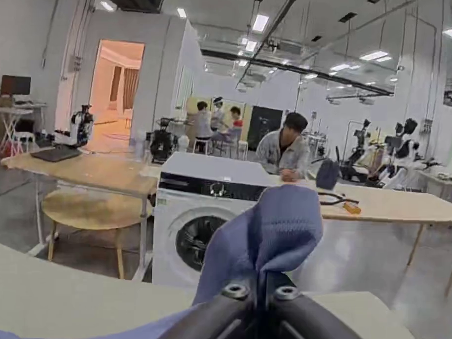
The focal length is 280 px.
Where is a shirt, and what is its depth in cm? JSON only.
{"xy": [295, 159], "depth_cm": 242.7}
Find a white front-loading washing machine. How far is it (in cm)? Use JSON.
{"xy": [203, 190], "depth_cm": 132.6}
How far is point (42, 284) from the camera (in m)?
0.64
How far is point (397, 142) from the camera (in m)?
4.07
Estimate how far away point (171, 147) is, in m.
2.66
